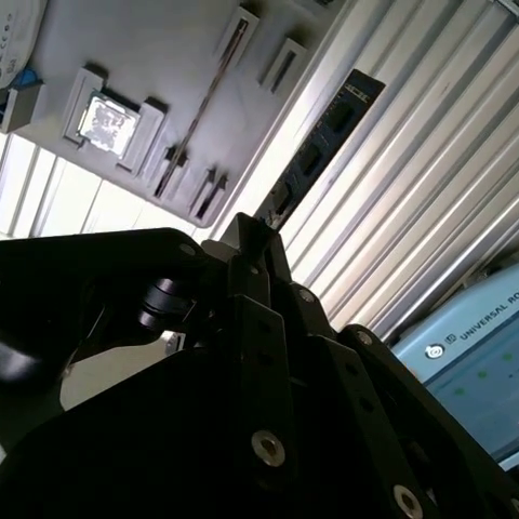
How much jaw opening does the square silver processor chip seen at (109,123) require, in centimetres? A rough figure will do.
4 centimetres.
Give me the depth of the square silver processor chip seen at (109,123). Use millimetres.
306 millimetres.
